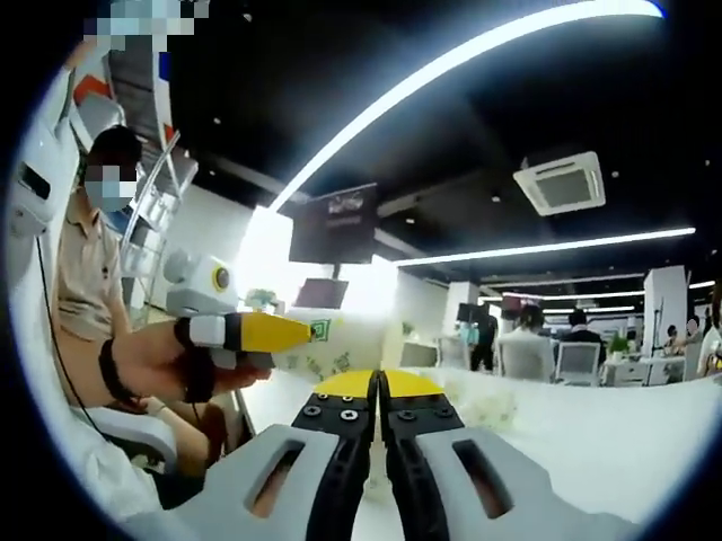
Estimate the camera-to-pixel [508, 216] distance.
10.7 ft.
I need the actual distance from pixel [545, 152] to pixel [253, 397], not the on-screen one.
9.2 ft.
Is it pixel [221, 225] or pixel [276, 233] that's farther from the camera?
Pixel [276, 233].
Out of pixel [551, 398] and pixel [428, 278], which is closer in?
Pixel [551, 398].
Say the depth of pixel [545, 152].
5.8 ft.
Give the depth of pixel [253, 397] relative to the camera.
1.2 ft.
